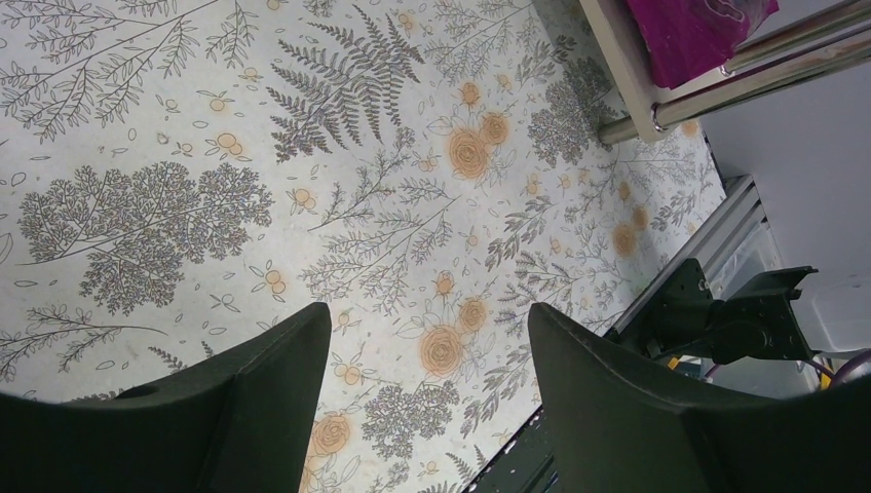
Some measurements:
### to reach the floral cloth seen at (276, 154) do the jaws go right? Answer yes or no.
No.

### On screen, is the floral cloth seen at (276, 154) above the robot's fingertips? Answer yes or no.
Yes.

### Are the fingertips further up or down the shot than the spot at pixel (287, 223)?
Down.

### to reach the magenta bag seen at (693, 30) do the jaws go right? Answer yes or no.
Yes.

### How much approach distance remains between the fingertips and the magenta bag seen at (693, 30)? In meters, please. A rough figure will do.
0.30 m.

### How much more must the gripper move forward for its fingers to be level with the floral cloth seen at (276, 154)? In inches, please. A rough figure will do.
7 in.

